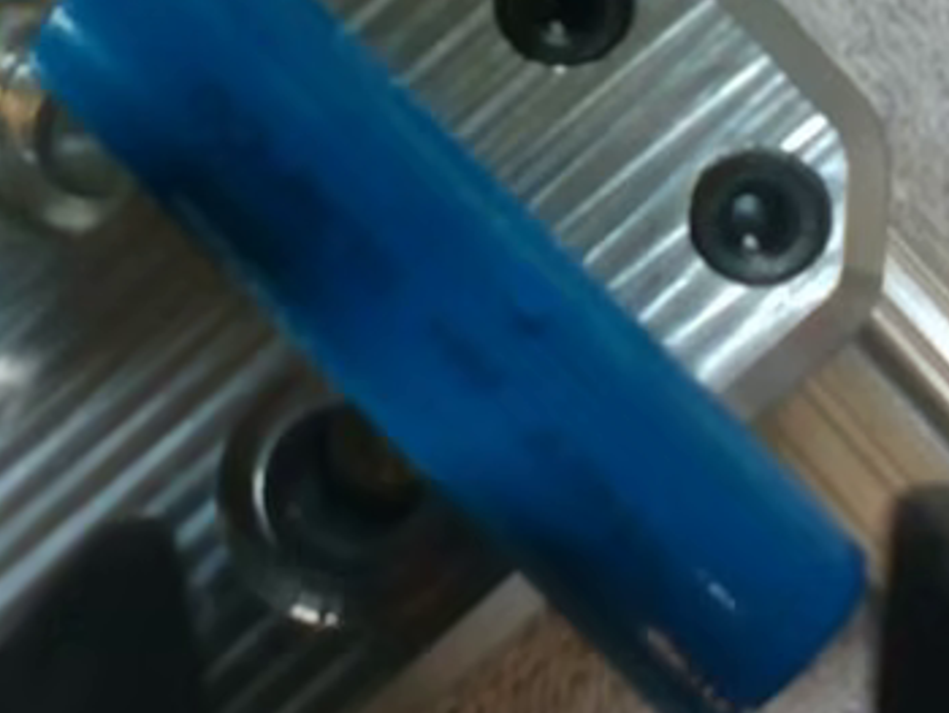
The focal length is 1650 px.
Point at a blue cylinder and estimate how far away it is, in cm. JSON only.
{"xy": [435, 299], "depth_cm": 10.8}
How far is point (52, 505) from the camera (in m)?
0.126
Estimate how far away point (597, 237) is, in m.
0.124
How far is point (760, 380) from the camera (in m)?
0.124
